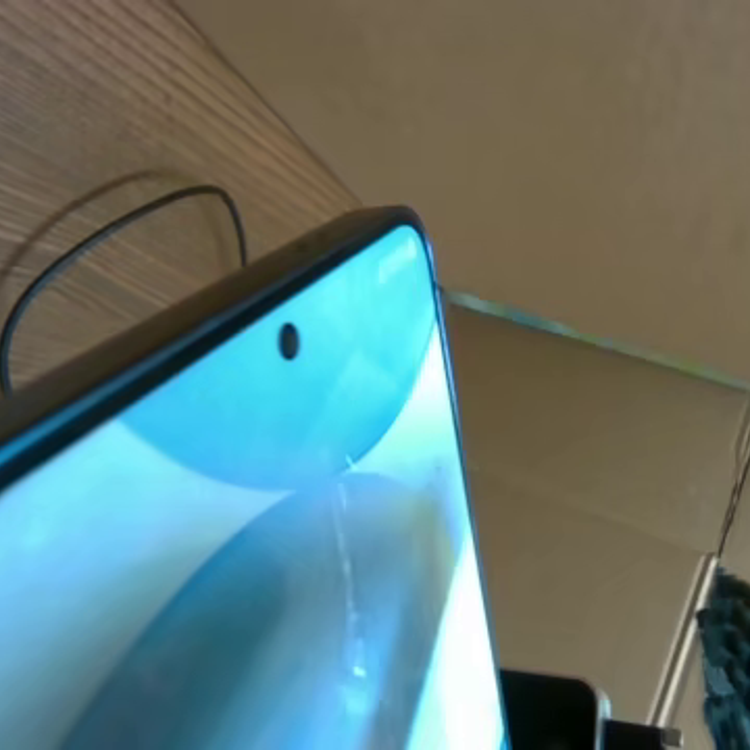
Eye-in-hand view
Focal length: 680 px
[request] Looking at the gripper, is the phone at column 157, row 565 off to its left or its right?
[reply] left
